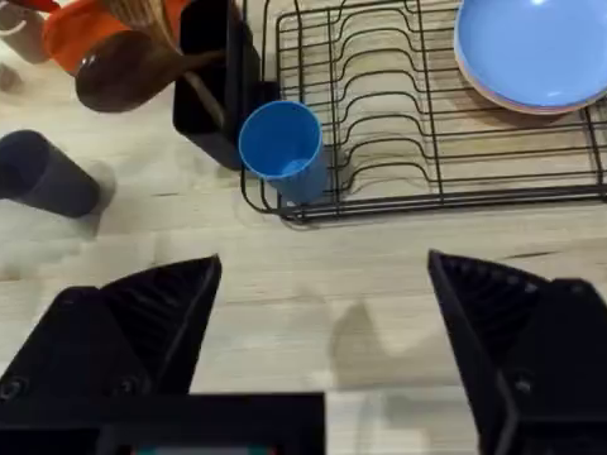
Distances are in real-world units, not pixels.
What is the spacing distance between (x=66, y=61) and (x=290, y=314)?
0.413 meters

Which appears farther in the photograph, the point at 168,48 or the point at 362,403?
the point at 362,403

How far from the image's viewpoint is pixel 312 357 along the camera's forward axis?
0.473 m

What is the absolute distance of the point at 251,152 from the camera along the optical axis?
0.436m

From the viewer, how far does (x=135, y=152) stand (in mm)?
575

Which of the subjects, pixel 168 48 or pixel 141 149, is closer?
pixel 168 48

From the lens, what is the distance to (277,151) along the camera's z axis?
19.02 inches

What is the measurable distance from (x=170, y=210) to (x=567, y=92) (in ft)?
1.475

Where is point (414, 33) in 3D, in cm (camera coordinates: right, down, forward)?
(13.4, -23.5, 55.1)

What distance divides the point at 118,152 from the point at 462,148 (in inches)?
16.18

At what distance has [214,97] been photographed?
18.42 inches

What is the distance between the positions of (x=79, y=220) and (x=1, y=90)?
0.239 meters

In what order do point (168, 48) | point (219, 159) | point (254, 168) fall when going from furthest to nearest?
1. point (219, 159)
2. point (254, 168)
3. point (168, 48)

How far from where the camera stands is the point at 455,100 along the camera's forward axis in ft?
1.698

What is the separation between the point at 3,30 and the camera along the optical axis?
604mm

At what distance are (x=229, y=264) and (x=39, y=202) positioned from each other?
206 millimetres

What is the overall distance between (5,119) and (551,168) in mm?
678

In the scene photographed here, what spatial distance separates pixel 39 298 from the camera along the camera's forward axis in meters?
0.541

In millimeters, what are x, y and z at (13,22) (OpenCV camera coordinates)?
(-380, -270, 613)

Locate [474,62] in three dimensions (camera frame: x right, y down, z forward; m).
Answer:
(0.183, -0.177, 0.486)

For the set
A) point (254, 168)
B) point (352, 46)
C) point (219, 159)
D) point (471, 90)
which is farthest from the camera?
point (352, 46)

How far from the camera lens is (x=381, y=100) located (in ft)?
1.757
